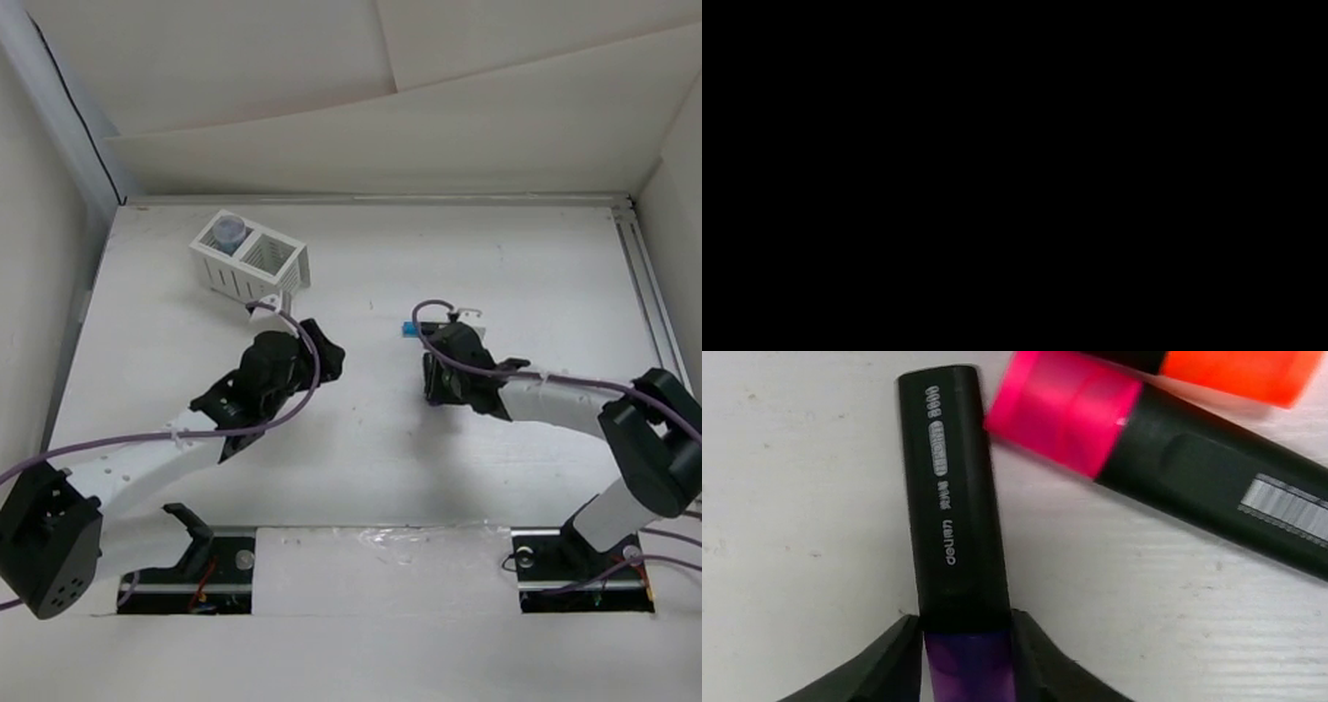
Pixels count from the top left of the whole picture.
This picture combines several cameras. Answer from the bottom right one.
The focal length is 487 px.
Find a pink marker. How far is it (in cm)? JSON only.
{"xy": [1179, 472], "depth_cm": 11.8}
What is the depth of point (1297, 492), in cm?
11.5
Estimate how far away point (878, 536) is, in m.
0.155
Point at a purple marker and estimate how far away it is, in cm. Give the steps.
Pixel: (952, 508)
Endpoints: (913, 554), (1001, 544)
Apparent size = sqrt((1001 - 913)^2 + (554 - 544)^2) = 89 px
True size ≈ 2.6 cm
Depth = focal length * true size / apparent size = 487 * 2.6 / 89 = 14.2 cm
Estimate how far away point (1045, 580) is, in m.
0.148
